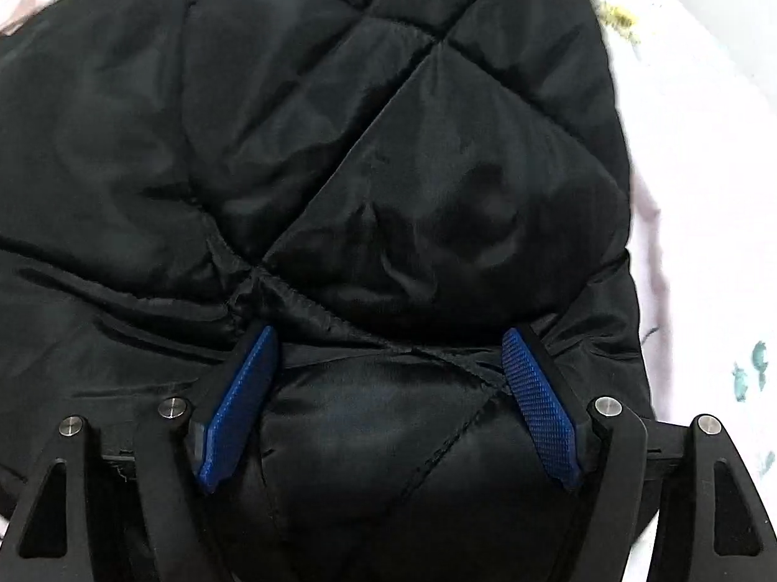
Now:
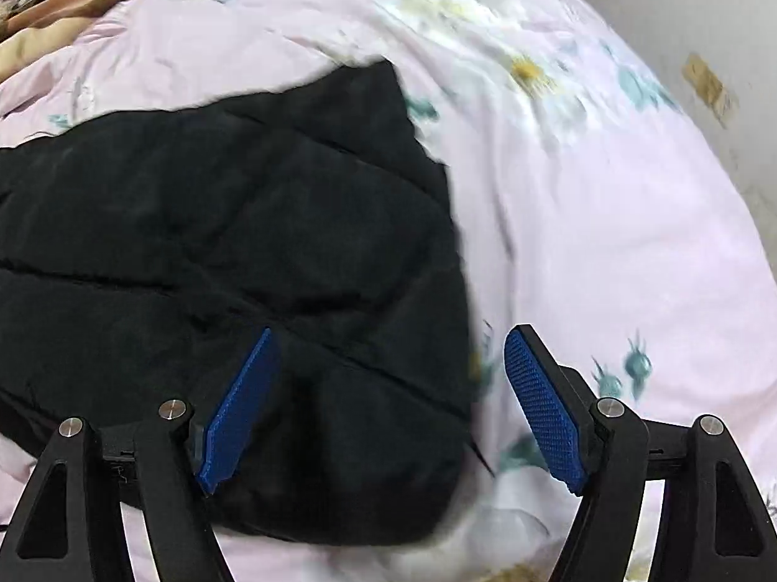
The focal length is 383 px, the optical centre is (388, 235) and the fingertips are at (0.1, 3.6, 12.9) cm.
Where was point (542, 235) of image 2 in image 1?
[669, 197]
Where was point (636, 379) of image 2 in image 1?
[759, 372]
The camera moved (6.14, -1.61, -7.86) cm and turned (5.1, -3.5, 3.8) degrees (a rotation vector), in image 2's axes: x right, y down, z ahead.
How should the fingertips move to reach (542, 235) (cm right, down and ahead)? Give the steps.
Match in image 1: (669, 197)
Lens distortion: too large to triangulate
Estimated depth ≈ 24.0 cm
Right of the camera ≈ 10.3 cm
Down from the camera ≈ 0.0 cm
Offset = (right, down, depth) - fingertips = (10.3, 0.0, 24.0) - (0.1, 3.6, 12.9) = (10.2, -3.6, 11.1) cm
Would the fingertips close on that exact spot? no
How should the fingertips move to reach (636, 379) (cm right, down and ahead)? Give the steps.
Match in image 1: (759, 372)
Lens distortion: too large to triangulate
Estimated depth ≈ 17.9 cm
Right of the camera ≈ 14.6 cm
Down from the camera ≈ 8.5 cm
Offset = (right, down, depth) - fingertips = (14.6, 8.5, 17.9) - (0.1, 3.6, 12.9) = (14.5, 4.9, 5.0) cm
Would the fingertips close on that exact spot? no
